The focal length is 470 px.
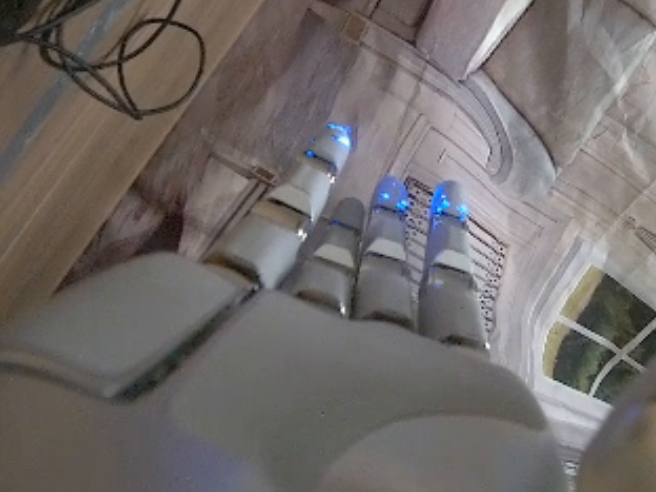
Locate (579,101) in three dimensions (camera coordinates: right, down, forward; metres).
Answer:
(0.309, -0.164, 0.516)

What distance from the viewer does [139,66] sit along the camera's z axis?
15.30 inches

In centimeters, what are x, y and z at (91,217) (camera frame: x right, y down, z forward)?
(-23.2, -3.0, 54.7)

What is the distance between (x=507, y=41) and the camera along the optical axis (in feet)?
1.728

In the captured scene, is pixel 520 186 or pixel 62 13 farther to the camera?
pixel 520 186

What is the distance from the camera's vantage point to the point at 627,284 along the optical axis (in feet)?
1.904

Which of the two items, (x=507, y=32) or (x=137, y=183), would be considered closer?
(x=507, y=32)

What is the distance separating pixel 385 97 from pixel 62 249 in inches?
13.90

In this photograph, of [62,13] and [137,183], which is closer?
[62,13]

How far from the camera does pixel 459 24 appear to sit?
0.491 metres

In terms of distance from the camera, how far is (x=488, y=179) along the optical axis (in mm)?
549

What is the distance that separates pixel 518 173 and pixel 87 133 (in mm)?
451

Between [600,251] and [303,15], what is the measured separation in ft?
1.535

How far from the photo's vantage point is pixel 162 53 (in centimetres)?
40.4

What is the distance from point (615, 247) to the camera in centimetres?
56.6

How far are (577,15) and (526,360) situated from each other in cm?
41.2

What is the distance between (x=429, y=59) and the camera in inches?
19.24
